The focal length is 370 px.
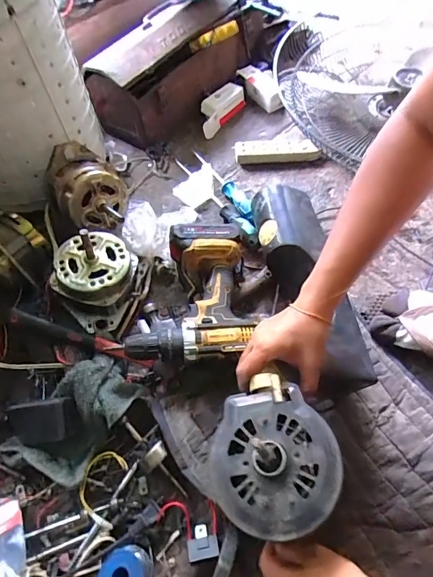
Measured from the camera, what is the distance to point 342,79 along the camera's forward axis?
0.91 metres

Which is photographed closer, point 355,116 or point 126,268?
point 126,268

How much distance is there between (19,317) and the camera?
548 millimetres

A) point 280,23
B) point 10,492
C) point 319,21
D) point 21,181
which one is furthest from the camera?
point 319,21

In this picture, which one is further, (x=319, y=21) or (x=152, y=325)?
(x=319, y=21)

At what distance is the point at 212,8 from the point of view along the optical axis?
803 millimetres

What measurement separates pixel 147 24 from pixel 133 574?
3.150 ft

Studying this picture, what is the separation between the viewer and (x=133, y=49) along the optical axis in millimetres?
736

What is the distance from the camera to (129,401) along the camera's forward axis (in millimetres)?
505

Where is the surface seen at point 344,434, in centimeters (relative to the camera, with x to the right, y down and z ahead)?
(17.6, 20.1, 50.2)

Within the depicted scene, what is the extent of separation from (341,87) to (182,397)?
85.1cm

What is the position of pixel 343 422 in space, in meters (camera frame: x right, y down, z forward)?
(0.177, 0.188, 0.509)

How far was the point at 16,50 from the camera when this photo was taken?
0.50 meters

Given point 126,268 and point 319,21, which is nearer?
point 126,268

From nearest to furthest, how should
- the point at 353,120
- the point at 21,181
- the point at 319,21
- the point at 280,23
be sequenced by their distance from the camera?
1. the point at 21,181
2. the point at 353,120
3. the point at 280,23
4. the point at 319,21

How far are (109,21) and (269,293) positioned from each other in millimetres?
732

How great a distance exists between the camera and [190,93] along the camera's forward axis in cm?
85.2

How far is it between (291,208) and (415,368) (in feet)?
1.04

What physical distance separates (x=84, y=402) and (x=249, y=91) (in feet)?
2.51

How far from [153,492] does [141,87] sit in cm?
73.0

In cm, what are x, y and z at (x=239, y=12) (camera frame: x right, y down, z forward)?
(5.2, -61.0, 80.8)

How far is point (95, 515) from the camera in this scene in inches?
18.33

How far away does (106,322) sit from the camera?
1.917ft
